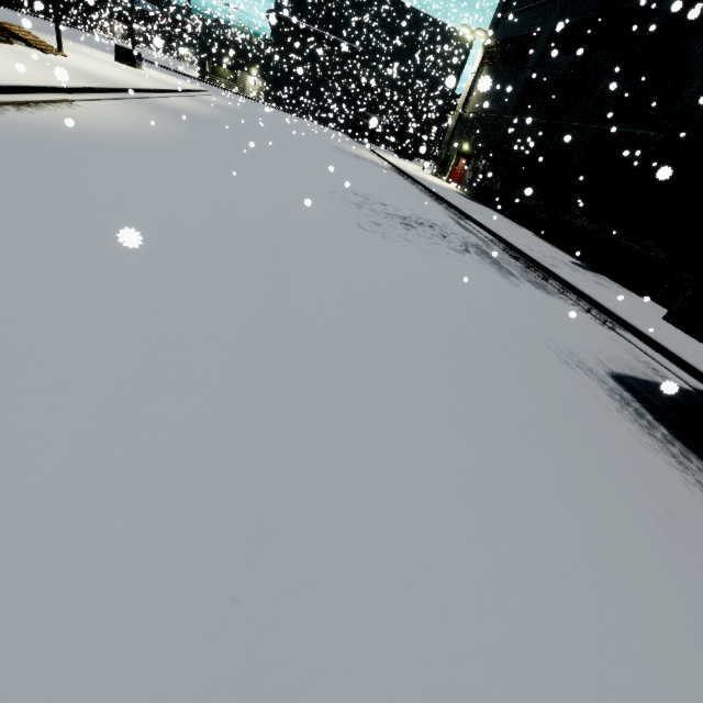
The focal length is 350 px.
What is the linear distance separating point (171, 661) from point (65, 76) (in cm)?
437

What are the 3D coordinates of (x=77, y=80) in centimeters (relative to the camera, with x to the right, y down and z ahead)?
(-981, -970, 1259)

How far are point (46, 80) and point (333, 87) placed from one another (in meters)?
45.5

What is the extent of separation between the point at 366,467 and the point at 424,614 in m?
1.02

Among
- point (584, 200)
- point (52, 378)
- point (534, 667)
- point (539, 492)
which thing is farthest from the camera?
point (584, 200)

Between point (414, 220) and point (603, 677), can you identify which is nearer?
point (603, 677)

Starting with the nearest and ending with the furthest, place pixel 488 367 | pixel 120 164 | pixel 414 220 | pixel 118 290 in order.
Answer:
pixel 118 290
pixel 488 367
pixel 120 164
pixel 414 220

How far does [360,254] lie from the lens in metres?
7.27

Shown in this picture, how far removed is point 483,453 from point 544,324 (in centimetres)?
496

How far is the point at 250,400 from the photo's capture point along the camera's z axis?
3.02 meters

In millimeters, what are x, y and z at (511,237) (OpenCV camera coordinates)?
(6504, -4627, 14305)

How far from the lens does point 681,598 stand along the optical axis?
2725 millimetres

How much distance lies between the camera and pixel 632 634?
2.37 m

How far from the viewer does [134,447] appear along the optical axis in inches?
92.4

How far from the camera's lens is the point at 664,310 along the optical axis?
456 inches

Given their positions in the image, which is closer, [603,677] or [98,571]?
[98,571]

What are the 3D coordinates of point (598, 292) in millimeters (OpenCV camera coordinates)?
(7361, -1754, 10492)

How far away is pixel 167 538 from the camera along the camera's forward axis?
6.46 ft

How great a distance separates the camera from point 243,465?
2496 millimetres

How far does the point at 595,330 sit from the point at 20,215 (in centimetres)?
1051

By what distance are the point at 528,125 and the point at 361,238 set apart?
18.8 metres

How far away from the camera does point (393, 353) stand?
443cm

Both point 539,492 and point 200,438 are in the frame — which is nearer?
point 200,438
